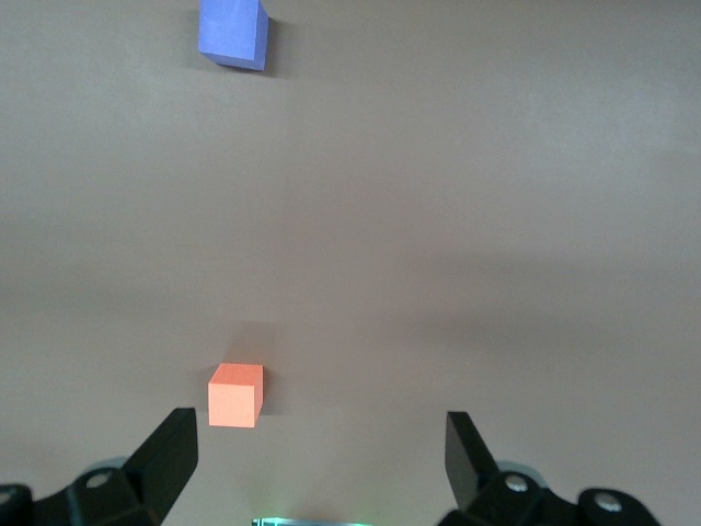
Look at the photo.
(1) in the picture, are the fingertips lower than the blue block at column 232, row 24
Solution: yes
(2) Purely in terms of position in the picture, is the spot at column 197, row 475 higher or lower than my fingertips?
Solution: lower
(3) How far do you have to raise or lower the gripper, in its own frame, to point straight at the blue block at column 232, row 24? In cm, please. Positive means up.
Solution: 28
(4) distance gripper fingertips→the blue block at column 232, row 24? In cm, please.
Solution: 43
